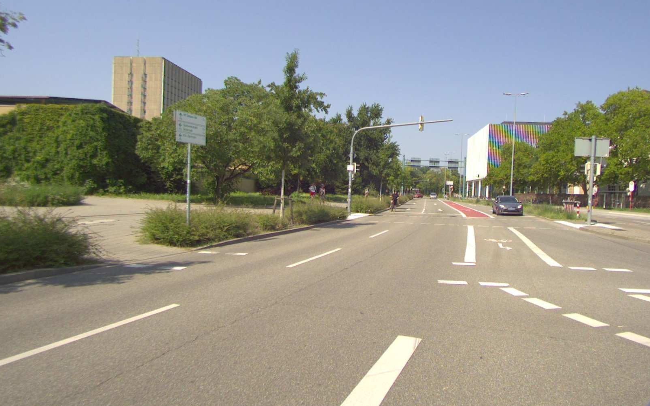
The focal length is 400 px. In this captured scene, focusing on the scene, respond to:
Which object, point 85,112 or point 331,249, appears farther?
point 85,112

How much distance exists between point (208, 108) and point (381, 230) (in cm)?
1418

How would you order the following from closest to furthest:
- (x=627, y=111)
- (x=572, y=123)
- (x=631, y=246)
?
(x=631, y=246)
(x=627, y=111)
(x=572, y=123)

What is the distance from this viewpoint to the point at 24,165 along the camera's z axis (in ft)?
90.4

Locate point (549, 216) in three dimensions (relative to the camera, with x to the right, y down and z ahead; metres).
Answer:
(14.15, 0.82, 24.63)

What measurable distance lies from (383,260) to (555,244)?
21.7 feet

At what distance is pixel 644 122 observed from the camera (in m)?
52.2

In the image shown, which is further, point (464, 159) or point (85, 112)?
point (464, 159)

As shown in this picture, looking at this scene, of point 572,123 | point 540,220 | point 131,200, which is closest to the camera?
point 540,220

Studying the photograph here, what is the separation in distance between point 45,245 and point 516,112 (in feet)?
148

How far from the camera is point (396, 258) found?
910 centimetres

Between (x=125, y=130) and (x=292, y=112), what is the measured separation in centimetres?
1914

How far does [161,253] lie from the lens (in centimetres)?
926

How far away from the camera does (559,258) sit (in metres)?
9.50

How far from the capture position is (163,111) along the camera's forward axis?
23.2 m

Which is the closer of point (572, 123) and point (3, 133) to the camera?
point (3, 133)

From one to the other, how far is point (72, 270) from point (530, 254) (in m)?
9.96

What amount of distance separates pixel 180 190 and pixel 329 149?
13772 mm

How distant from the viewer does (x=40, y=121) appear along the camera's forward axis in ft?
91.8

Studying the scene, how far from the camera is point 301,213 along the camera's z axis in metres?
17.0

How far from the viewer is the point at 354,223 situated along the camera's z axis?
61.4 ft

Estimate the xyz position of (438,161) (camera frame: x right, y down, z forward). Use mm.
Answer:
(20068, -6998, 69616)

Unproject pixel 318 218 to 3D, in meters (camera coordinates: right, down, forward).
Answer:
(-0.25, 0.67, 18.49)
